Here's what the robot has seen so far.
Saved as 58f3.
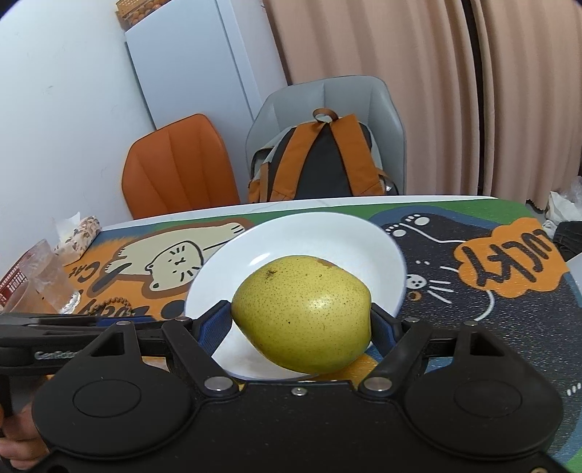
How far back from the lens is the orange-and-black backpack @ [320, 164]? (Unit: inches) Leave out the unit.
24.6
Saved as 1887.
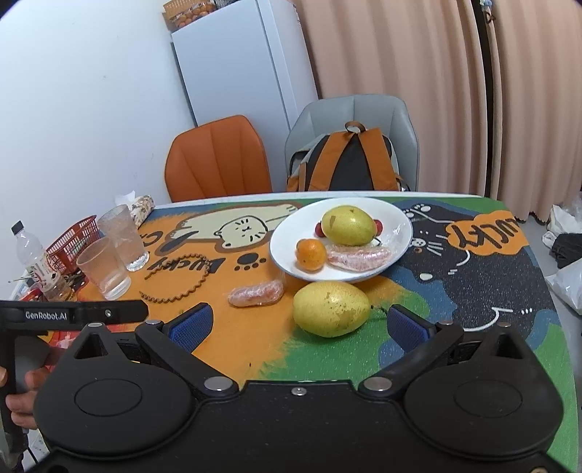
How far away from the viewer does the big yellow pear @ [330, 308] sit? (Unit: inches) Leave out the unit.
10.2
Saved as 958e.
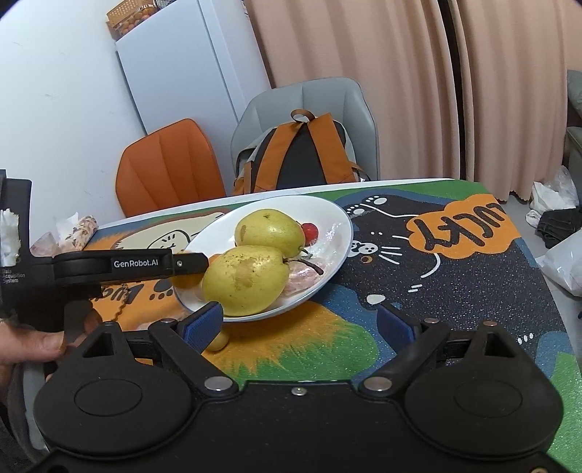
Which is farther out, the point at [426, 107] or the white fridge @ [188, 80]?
point at [426, 107]
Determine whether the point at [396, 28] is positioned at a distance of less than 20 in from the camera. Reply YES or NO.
NO
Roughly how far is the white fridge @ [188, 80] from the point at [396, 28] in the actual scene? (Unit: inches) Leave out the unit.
39.8
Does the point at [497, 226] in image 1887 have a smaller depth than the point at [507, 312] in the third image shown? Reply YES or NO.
NO
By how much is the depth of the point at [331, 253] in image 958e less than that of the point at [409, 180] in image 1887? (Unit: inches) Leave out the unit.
18.9
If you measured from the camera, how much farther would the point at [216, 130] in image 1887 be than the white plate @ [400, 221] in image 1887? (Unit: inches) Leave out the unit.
29.7
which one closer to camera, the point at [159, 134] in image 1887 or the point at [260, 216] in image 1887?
point at [260, 216] in image 1887
